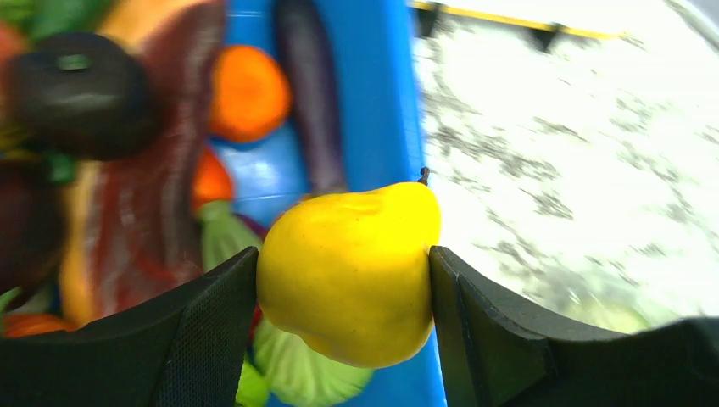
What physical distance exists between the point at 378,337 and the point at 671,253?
551 millimetres

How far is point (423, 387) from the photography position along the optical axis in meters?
0.253

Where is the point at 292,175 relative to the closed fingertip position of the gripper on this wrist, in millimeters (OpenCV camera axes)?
(-56, -47, 182)

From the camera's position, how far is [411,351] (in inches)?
5.15

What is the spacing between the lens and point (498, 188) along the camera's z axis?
15.92 inches

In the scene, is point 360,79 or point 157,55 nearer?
point 157,55

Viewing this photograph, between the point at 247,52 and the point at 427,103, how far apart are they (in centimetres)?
18.7

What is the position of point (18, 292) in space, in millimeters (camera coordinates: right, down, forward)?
(-183, 45, 194)

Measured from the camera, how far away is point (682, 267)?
1.630 feet

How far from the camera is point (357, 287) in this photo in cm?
11.9

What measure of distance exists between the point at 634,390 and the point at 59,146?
230 mm

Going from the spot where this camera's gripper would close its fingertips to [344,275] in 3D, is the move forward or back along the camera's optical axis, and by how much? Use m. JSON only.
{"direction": "back", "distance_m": 0.030}

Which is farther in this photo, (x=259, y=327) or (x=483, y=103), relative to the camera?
(x=483, y=103)

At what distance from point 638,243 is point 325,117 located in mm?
440

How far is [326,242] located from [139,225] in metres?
0.146

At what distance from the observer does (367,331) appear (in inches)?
4.79

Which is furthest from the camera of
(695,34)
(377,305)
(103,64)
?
(695,34)

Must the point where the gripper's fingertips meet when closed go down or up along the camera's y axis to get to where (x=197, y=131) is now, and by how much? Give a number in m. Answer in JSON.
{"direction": "up", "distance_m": 0.065}

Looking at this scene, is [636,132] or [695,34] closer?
[636,132]

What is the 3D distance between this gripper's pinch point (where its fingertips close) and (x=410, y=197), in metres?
0.036

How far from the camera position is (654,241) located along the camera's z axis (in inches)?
18.90

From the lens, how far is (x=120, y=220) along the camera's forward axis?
0.210m

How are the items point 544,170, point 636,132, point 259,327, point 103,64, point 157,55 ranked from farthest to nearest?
point 636,132 > point 544,170 > point 259,327 > point 157,55 > point 103,64

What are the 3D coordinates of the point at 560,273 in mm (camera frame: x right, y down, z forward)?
(234, 77, 432)

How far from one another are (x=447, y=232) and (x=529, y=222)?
0.107m

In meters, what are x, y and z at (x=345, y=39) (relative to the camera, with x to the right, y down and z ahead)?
(-0.014, -0.134, 0.290)

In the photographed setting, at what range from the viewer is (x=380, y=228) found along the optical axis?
127 mm
